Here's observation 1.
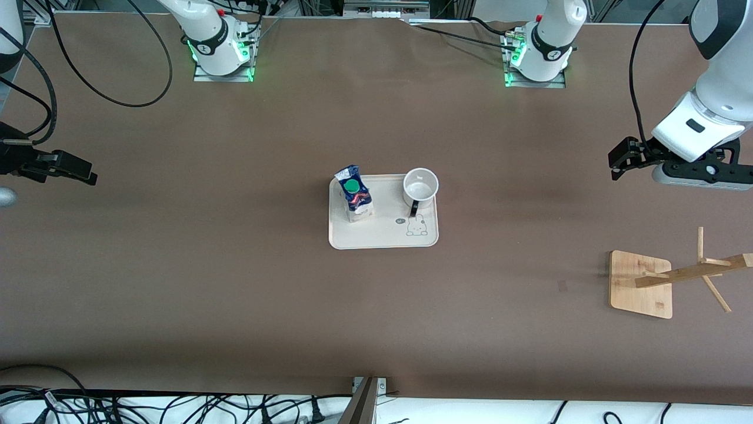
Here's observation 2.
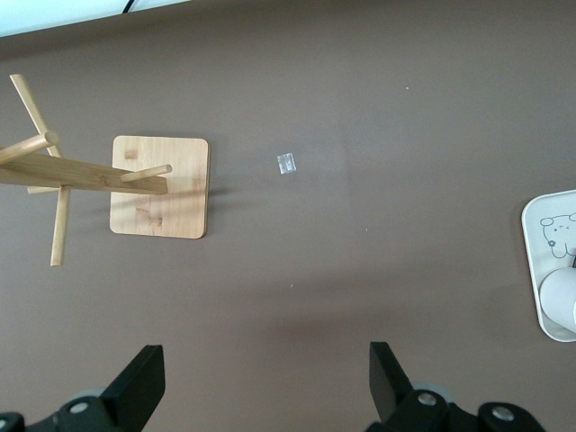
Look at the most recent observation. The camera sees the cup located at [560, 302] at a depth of 0.494 meters.
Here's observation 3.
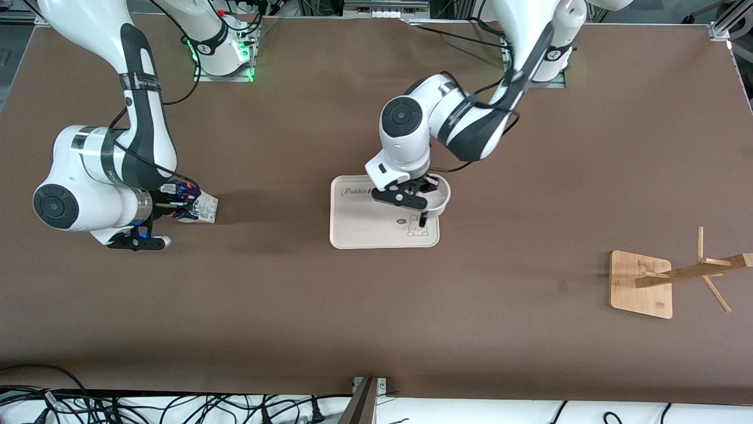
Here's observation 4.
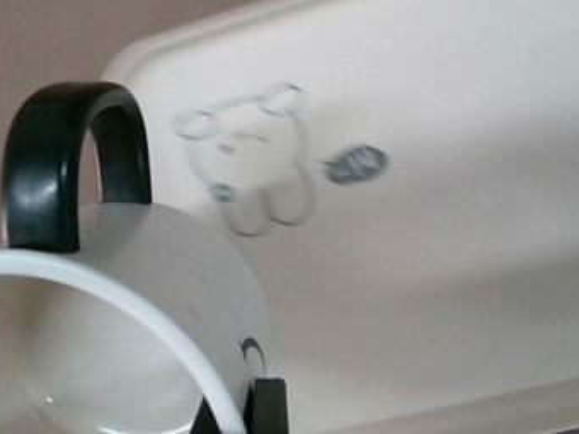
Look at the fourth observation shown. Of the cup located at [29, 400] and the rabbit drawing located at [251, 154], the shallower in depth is the cup.
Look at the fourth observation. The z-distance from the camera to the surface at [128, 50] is 0.296 meters.
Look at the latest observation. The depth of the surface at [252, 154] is 0.298 meters.
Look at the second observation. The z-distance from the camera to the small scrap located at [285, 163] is 0.546 meters.
